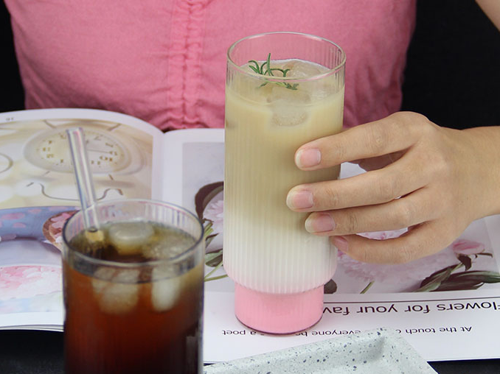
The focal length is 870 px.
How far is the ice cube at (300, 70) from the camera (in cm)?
75.1
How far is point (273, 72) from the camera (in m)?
0.749
